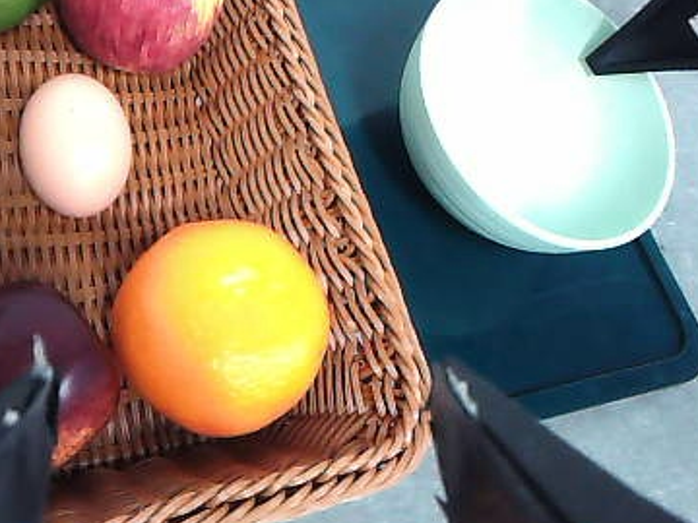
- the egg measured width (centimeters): 4.3
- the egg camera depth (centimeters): 33.6
